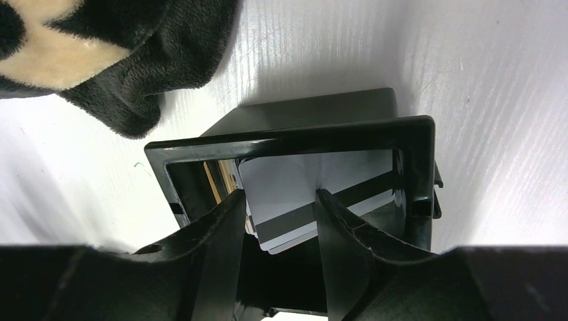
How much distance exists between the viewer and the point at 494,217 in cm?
18.5

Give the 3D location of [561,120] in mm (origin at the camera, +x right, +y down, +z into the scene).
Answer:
(144, -21, 149)

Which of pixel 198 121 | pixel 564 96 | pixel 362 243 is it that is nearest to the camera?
pixel 362 243

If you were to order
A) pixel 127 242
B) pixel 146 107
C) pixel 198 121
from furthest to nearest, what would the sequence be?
pixel 127 242 > pixel 198 121 > pixel 146 107

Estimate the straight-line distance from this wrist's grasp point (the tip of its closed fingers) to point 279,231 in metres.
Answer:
0.021

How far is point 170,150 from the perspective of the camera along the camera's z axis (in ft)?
0.416

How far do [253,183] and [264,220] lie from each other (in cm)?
2.2

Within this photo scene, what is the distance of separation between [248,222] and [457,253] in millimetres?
128

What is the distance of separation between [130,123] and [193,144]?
0.104m

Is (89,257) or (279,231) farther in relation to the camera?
(279,231)

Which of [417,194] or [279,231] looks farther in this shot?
[279,231]

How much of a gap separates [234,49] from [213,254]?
13.7cm

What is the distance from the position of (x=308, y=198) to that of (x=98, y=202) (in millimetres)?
246

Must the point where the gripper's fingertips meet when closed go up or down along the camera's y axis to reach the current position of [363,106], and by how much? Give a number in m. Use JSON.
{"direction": "up", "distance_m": 0.043}

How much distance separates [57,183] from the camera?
0.964 ft

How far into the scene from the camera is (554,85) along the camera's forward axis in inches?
5.62

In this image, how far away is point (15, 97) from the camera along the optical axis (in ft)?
0.496

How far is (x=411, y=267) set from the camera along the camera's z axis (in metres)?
0.042

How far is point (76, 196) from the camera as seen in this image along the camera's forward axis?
29.6 cm

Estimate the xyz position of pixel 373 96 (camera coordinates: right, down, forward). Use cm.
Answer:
(4.8, -3.4, 15.3)

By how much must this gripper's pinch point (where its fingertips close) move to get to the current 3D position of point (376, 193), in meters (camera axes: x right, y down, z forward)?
(0.052, 0.000, 0.005)

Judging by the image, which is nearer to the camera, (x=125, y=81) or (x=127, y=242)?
(x=125, y=81)

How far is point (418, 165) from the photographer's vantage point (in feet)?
0.358

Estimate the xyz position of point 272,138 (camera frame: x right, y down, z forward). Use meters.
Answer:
(-0.004, -0.009, 0.114)

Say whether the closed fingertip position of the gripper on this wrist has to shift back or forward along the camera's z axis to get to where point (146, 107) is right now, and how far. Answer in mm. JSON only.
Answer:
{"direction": "forward", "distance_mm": 37}

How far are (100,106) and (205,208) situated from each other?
125 mm

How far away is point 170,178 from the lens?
13.8cm
